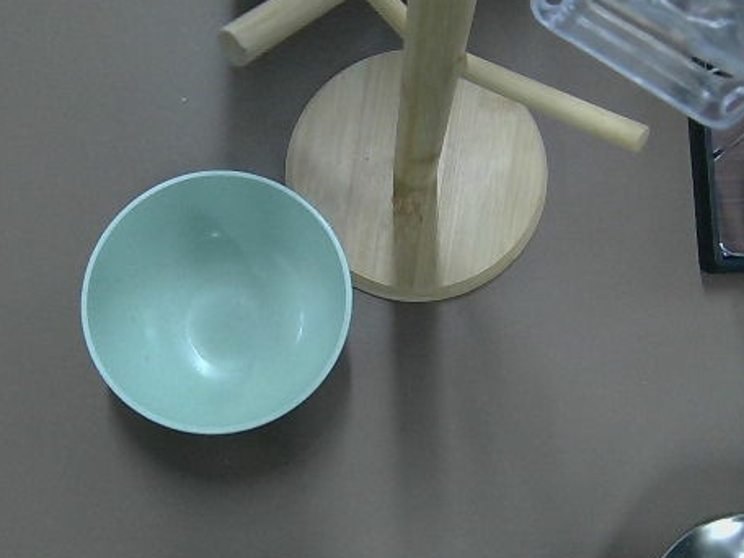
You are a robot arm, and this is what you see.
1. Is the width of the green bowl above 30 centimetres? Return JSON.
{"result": false}
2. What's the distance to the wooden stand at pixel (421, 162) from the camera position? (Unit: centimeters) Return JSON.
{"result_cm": 39.6}
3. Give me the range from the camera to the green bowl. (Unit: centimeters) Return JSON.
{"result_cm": 42.8}
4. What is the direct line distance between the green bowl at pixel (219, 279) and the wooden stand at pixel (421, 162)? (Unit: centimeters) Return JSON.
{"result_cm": 13.0}
